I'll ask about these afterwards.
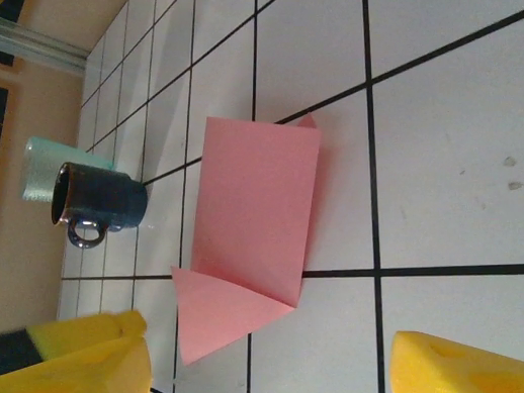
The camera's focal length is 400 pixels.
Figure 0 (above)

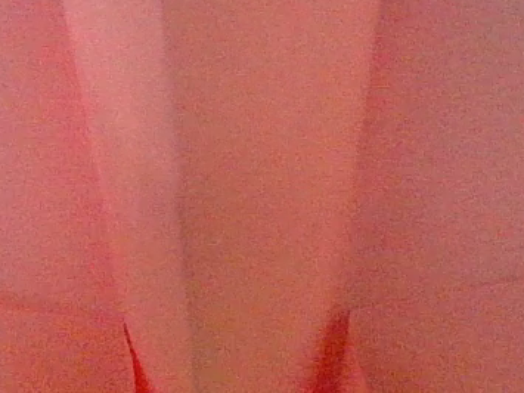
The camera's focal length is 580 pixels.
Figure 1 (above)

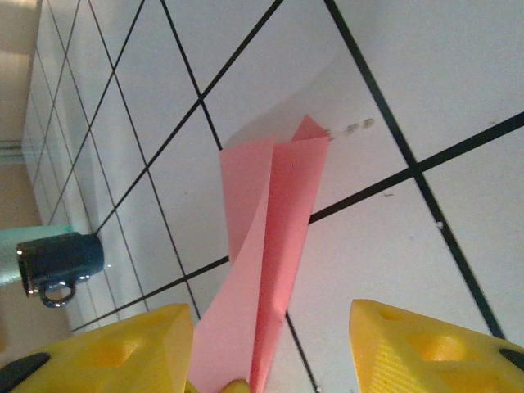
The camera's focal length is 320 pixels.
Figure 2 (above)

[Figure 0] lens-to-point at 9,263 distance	662 mm
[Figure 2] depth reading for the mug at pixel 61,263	363 mm
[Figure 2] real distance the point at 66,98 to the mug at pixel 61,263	208 mm
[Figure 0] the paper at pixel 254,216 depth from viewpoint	252 mm
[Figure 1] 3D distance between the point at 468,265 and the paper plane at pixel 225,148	43 mm
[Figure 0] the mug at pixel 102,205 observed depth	385 mm
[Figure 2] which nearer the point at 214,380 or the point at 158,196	the point at 214,380
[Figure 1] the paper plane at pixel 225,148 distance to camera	78 mm
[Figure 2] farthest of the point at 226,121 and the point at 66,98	the point at 66,98
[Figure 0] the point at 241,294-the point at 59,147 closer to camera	the point at 241,294
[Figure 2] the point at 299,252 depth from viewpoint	169 mm
